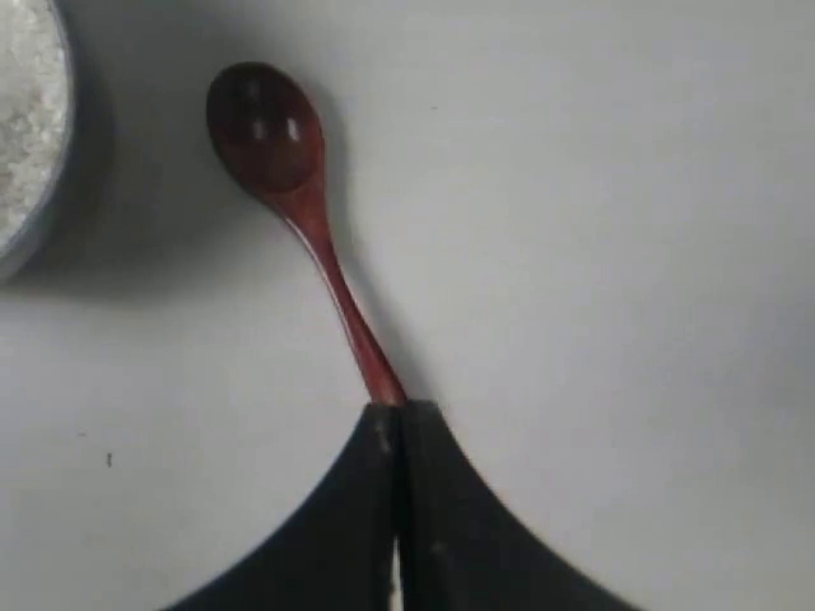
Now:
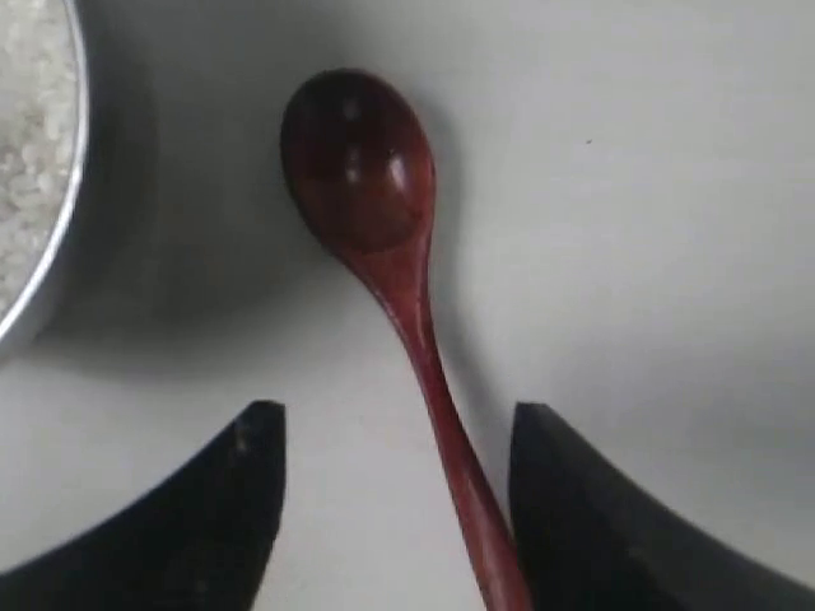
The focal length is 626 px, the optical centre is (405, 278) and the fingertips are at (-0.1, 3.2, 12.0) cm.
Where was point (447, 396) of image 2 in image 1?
[347, 294]
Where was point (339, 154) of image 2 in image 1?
[249, 123]
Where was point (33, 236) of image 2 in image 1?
[41, 171]
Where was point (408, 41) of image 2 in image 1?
[295, 42]
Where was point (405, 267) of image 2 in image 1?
[308, 202]
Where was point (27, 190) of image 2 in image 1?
[34, 141]
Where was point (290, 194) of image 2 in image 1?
[217, 154]
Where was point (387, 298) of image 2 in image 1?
[297, 224]
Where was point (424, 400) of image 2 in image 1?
[331, 297]
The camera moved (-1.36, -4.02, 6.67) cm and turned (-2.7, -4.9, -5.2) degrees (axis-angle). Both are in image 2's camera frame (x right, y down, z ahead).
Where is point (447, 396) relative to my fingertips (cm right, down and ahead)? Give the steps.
In image 1: (347, 294)
Lens distortion: small
Corrected for the turn = (347, 294) rotated by (2.7, 4.9, 5.2) degrees = (401, 262)
Parallax in y = 262 - 396 = -134 px
Pixels from centre = 262 - 278 = -16 px
Depth = (focal length × move down - pixels from centre × move ahead) / parallax = (626 × (-4.02) - (-16) × 6.67) / (-134) = (-2516.52 - (-106.72)) / (-134) = -2409.8 / (-134) = 18.0 cm
Right of the camera = (x - centre x) × depth / focal length = (447 - 405) × 18.0 / 626 = 1.2 cm
Down from the camera = (y - centre y) × depth / focal length = (396 - 278) × 18.0 / 626 = 3.4 cm
From the fingertips = (right, down, depth) - fingertips = (1.2, 3.4, 18.0) - (-0.1, 3.2, 12.0) = (1.3, 0.2, 6.0) cm
Would closing now pinch that exact spot? no
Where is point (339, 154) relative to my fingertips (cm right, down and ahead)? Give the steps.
In image 1: (249, 123)
Lens distortion: small
Corrected for the turn = (249, 123) rotated by (2.7, 4.9, 5.2) degrees = (319, 83)
Parallax in y = 83 - 154 = -71 px
Pixels from centre = 83 - 278 = -195 px
Depth = (focal length × move down - pixels from centre × move ahead) / parallax = (626 × (-4.02) - (-195) × 6.67) / (-71) = (-2516.52 - (-1300.65)) / (-71) = -1215.87 / (-71) = 17.1 cm
Right of the camera = (x - centre x) × depth / focal length = (339 - 405) × 17.1 / 626 = -1.8 cm
Down from the camera = (y - centre y) × depth / focal length = (154 - 278) × 17.1 / 626 = -3.4 cm
From the fingertips = (right, down, depth) - fingertips = (-1.8, -3.4, 17.1) - (-0.1, 3.2, 12.0) = (-1.7, -6.6, 5.1) cm
Would closing now pinch that exact spot? no
